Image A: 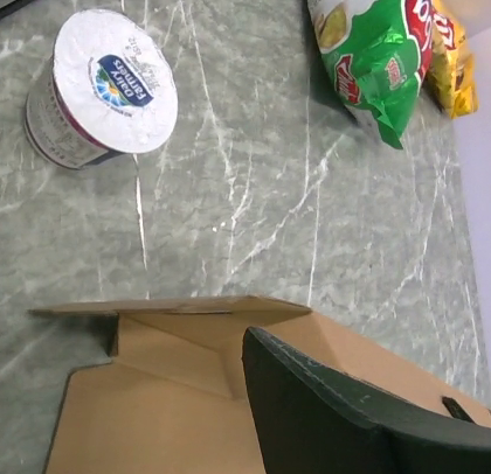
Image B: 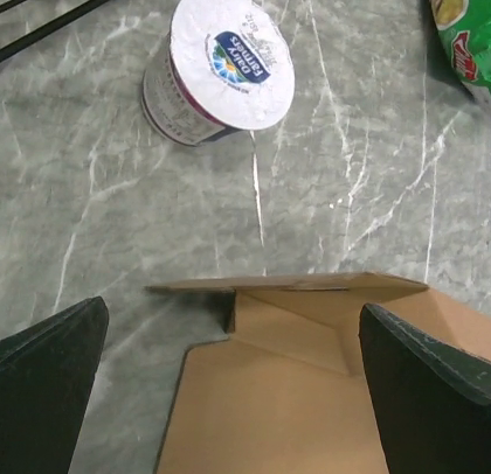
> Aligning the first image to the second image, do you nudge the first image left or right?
right
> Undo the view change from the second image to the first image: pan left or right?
left
